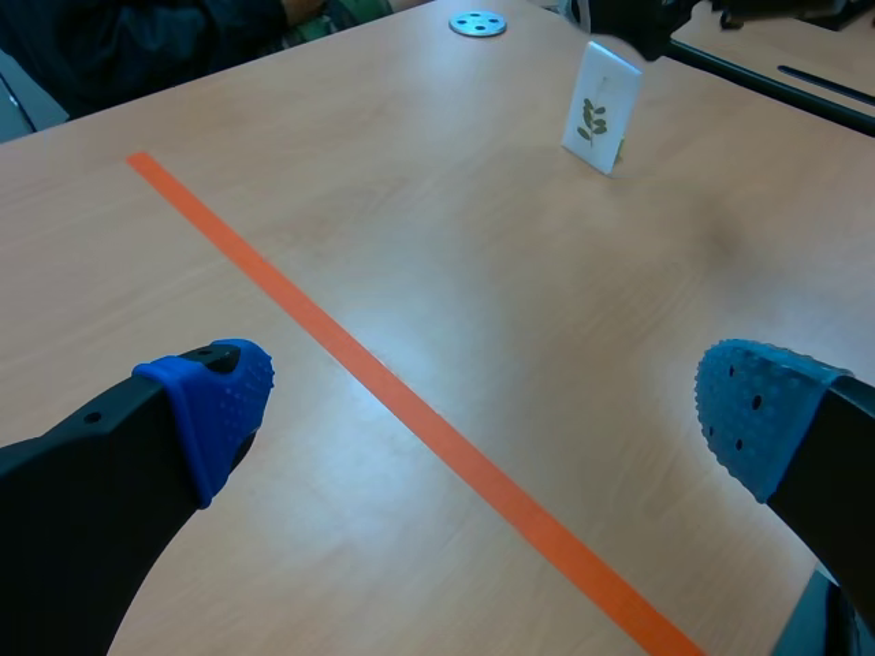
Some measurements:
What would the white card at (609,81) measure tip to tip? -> 91 millimeters
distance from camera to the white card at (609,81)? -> 451 millimeters
